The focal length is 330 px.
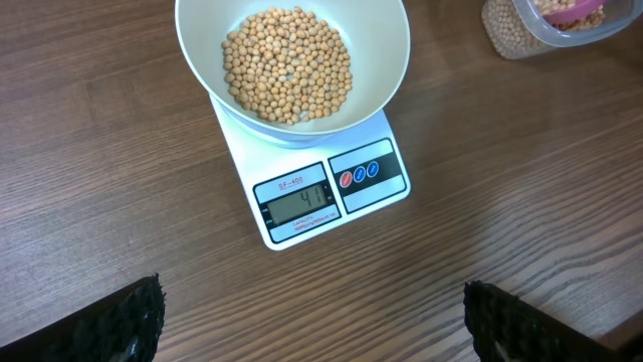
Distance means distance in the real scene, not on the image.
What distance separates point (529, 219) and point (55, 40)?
1.663ft

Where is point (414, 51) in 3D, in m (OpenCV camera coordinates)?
(0.104, -0.147, 0.367)

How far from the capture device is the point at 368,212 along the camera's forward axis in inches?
12.25

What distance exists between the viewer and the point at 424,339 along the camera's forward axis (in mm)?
315

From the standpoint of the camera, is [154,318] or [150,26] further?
[150,26]

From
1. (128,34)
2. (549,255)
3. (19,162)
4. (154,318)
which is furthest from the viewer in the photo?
(549,255)

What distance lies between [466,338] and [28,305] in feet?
1.267

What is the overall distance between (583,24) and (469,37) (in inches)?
5.06

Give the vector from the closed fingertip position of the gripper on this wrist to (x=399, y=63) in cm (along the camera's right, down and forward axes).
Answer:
(5.9, -12.3, 15.0)

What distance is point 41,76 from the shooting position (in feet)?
0.928

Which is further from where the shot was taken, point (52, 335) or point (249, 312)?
point (249, 312)

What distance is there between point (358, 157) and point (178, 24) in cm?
18.0

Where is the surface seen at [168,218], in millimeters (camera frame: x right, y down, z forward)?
(-136, 33, 285)

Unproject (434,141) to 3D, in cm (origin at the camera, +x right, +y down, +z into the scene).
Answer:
(12.1, -4.4, 35.3)

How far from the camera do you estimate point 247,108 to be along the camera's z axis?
0.266 meters

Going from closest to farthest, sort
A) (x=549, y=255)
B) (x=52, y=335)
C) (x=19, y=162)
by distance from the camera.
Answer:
(x=52, y=335), (x=19, y=162), (x=549, y=255)

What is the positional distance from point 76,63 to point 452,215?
389mm

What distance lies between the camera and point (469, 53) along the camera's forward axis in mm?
384

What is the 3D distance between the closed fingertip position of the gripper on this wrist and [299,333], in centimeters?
22.4

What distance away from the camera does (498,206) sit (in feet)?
1.170

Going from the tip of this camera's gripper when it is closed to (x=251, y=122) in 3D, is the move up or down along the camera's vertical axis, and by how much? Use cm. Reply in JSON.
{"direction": "up", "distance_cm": 7.2}

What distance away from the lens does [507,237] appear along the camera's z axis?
0.353 meters

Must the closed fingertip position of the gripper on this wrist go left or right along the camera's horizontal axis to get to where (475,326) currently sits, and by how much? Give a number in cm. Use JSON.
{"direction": "right", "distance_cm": 4.6}

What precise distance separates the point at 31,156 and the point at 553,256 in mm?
521

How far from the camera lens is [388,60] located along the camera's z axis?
10.30 inches

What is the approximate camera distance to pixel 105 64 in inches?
11.64
